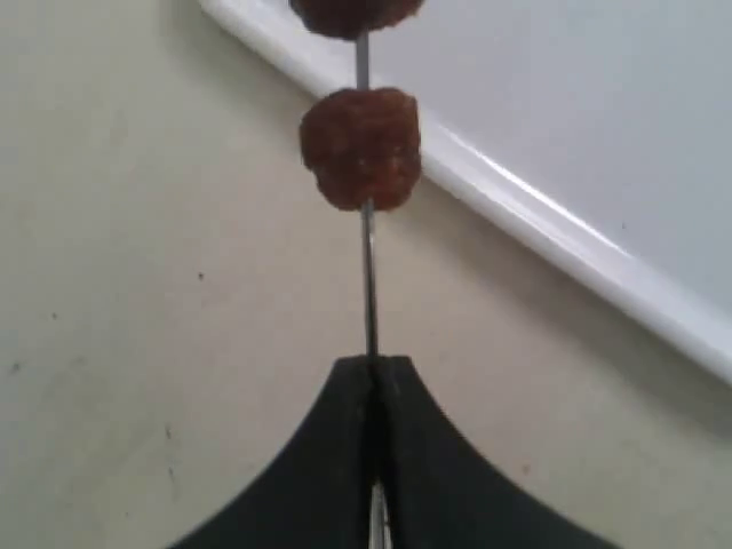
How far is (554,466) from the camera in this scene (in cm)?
18.1

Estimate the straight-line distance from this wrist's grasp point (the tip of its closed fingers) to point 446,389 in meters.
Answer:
0.07

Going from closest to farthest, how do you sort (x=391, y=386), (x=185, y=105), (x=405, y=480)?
(x=405, y=480) → (x=391, y=386) → (x=185, y=105)

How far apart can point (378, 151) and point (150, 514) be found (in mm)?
160

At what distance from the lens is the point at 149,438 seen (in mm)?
194

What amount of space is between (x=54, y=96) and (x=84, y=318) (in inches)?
3.23

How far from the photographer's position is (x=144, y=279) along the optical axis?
0.654 feet

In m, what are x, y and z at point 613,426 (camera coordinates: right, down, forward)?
(0.079, 0.056, 0.180)

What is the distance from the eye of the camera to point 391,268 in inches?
7.54

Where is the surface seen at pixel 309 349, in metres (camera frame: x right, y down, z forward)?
(-0.019, 0.034, 0.192)

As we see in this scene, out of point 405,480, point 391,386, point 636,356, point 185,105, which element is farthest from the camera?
point 185,105

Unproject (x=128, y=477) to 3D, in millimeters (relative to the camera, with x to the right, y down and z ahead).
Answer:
(-80, 78, 194)

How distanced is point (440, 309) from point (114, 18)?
0.16 m

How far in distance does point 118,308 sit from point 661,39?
0.21 metres

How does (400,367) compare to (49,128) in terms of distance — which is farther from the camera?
(49,128)

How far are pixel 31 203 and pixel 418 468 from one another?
0.19 meters

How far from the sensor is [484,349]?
18.6cm

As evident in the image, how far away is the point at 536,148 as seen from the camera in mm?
189

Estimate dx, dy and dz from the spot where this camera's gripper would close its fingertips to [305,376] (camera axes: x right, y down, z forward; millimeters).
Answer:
(-21, 11, 71)

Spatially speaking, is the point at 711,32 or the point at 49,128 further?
the point at 49,128

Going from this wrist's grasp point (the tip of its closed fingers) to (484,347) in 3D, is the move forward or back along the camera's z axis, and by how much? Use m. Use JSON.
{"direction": "forward", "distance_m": 0.067}

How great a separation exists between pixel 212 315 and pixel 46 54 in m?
0.12

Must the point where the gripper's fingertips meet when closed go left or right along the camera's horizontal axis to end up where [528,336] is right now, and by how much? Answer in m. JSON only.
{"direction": "right", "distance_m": 0.053}

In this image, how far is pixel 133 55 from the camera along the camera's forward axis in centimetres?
20.7

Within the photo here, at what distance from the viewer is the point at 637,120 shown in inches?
7.36

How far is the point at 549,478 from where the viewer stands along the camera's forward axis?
181mm
